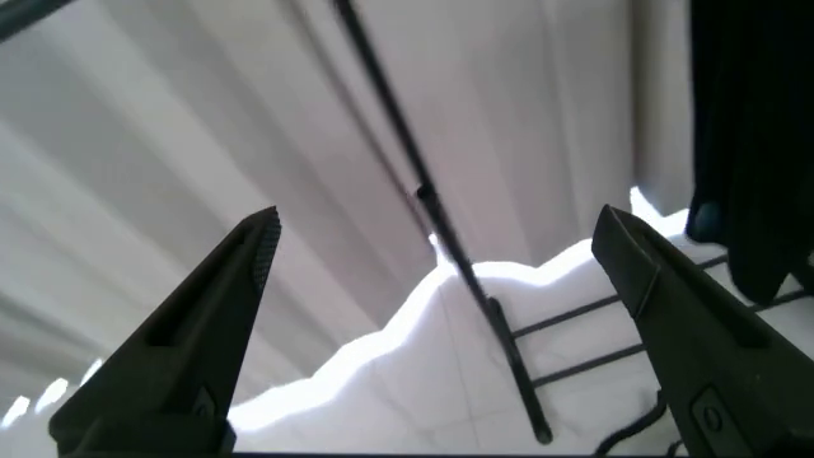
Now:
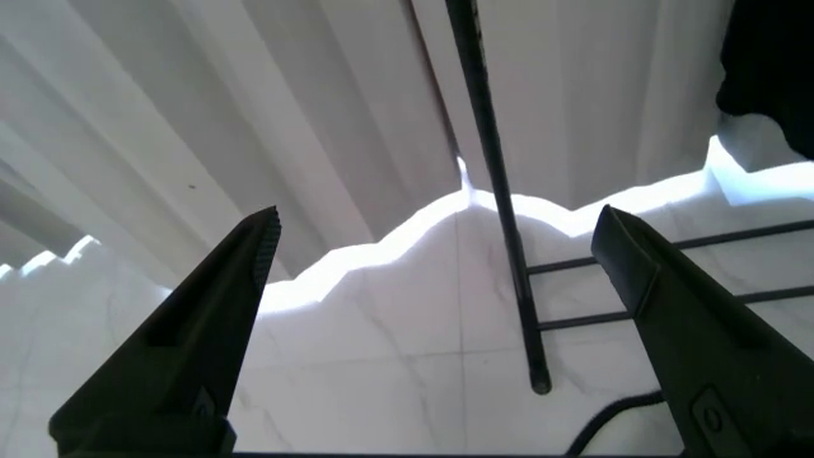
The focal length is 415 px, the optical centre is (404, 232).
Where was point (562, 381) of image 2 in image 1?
[561, 429]
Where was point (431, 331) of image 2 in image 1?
[442, 404]
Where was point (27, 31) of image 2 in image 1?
[68, 229]
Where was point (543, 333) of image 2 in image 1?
[537, 390]
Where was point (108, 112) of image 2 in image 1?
[134, 273]
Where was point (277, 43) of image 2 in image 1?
[275, 197]
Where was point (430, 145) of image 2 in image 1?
[410, 241]
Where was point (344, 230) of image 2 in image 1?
[348, 327]
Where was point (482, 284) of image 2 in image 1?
[477, 352]
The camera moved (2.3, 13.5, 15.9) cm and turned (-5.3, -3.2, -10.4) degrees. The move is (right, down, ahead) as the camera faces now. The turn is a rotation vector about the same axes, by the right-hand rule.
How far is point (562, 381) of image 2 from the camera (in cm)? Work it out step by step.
Same point in image 1: (561, 429)
Lens distortion: small
Corrected for the turn = (561, 429) rotated by (5.3, 3.2, 10.4) degrees = (546, 414)
Shift in y = 414 - 381 = 33 px
Pixels from centre = 414 - 232 = 182 px
Depth = (focal length · move down - pixels from centre · move ahead) / shift = (415 · 13.5 - 182 · 15.9) / 33 = (5602.5 - 2893.8) / 33 = 2708.7 / 33 = 82.1 cm
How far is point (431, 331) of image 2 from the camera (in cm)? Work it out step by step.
Same point in image 1: (442, 404)
Lens distortion: small
Corrected for the turn = (442, 404) rotated by (5.3, 3.2, 10.4) degrees = (436, 367)
Shift in y = 367 - 331 = 36 px
Pixels from centre = 367 - 232 = 135 px
Depth = (focal length · move down - pixels from centre · move ahead) / shift = (415 · 13.5 - 135 · 15.9) / 36 = (5602.5 - 2146.5) / 36 = 3456 / 36 = 96.0 cm
